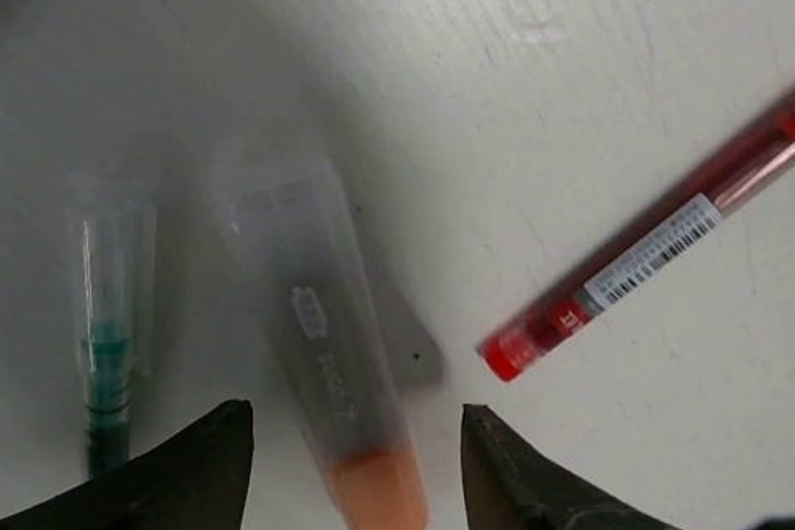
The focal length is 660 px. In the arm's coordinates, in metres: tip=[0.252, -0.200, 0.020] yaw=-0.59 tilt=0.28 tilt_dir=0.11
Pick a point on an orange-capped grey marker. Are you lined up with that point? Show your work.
Orange-capped grey marker: pixel (336, 387)
Where the gripper would land: (353, 416)
Error right in the image ≈ -0.003 m
Error up in the image ≈ 0.009 m
Image right, in the arm's axes = (cos(yaw), sin(yaw)) = (cos(-0.59), sin(-0.59)) = (0.831, -0.556)
Image up, in the arm's axes = (-sin(yaw), cos(yaw)) = (0.556, 0.831)
Move = error right × image right + error up × image up = -0.003 × (0.831, -0.556) + 0.009 × (0.556, 0.831) = (0.003, 0.009) m
Goal = tip + move = (0.252, -0.200) + (0.003, 0.009) = (0.255, -0.191) m
Distance to move = √(0.003² + 0.009²) = 0.009 m
Lined up (within 0.02 m)? 0.009 < 0.02, so yes
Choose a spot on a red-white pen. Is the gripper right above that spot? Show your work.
Red-white pen: pixel (697, 225)
Where the gripper would land: (353, 416)
Error right in the image ≈ 0.074 m
Error up in the image ≈ 0.040 m
Image right, in the arm's axes = (cos(yaw), sin(yaw)) = (cos(-0.59), sin(-0.59)) = (0.831, -0.556)
Image up, in the arm's axes = (-sin(yaw), cos(yaw)) = (0.556, 0.831)
Move = error right × image right + error up × image up = 0.074 × (0.831, -0.556) + 0.040 × (0.556, 0.831) = (0.084, -0.008) m
Goal = tip + move = (0.252, -0.200) + (0.084, -0.008) = (0.336, -0.208) m
Distance to move = √(0.084² + (-0.008)²) = 0.084 m
Lined up (within 0.02 m)? 0.084 ≥ 0.02, so no
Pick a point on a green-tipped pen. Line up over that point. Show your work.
Green-tipped pen: pixel (108, 346)
Where the gripper would land: (353, 416)
Error right in the image ≈ -0.049 m
Error up in the image ≈ 0.023 m
Image right, in the arm's axes = (cos(yaw), sin(yaw)) = (cos(-0.59), sin(-0.59)) = (0.831, -0.556)
Image up, in the arm's axes = (-sin(yaw), cos(yaw)) = (0.556, 0.831)
Move = error right × image right + error up × image up = -0.049 × (0.831, -0.556) + 0.023 × (0.556, 0.831) = (-0.028, 0.046) m
Goal = tip + move = (0.252, -0.200) + (-0.028, 0.046) = (0.224, -0.154) m
Distance to move = √((-0.028)² + 0.046²) = 0.054 m
Already lined up (within 0.02 m)? 0.054 ≥ 0.02, so no
